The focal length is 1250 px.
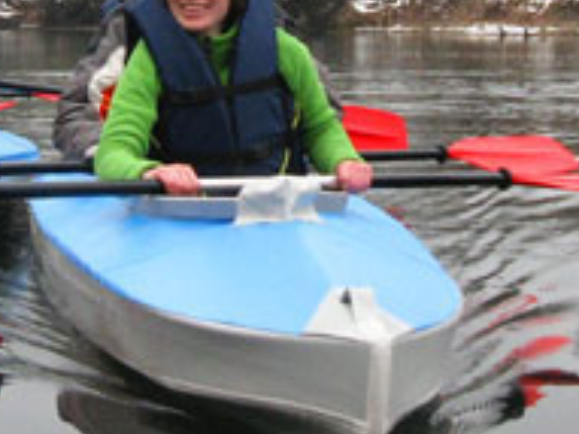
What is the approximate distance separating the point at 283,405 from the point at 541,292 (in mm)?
2259

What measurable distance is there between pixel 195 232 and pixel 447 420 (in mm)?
887

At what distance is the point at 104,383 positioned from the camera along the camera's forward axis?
3754 mm

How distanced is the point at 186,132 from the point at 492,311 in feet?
4.72

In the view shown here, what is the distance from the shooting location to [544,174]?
4706 millimetres

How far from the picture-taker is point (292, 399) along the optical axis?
302 centimetres

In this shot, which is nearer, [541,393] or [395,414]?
[395,414]

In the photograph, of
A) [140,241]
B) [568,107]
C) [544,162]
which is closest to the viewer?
[140,241]

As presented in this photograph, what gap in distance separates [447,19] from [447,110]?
24759 millimetres

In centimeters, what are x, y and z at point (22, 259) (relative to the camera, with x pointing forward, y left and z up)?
(564, 122, -19)

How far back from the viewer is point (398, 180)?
4.03m

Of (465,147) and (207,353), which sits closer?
(207,353)

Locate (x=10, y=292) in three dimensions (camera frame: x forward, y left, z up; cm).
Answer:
(497, 112, -31)

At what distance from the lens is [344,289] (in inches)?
117

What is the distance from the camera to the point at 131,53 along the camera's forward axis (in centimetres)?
409

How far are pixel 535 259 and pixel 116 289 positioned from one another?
265cm

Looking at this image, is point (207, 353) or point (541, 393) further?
point (541, 393)

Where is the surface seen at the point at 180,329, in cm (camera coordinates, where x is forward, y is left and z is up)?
(321, 28, -29)

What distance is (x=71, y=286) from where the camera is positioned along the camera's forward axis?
4.09 metres

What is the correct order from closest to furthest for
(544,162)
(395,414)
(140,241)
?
(395,414)
(140,241)
(544,162)

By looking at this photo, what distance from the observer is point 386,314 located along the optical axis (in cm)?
298

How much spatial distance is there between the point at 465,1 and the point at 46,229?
33.9 metres

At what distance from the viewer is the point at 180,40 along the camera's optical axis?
393 centimetres
